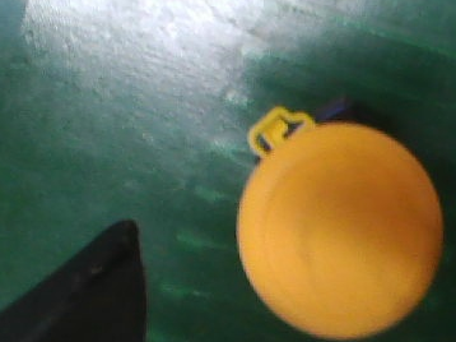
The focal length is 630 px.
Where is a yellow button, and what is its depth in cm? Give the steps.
Pixel: (339, 223)
Opposite edges: (267, 157), (415, 305)
Apparent span = sqrt((415 - 267)^2 + (305 - 157)^2) = 209 px
Physical span ≈ 4.1 cm
Depth = focal length * physical span / apparent span = 630 * 4.1 / 209 = 12.4 cm
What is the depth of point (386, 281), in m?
0.119
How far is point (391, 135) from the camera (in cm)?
18.9
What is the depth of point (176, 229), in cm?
18.9
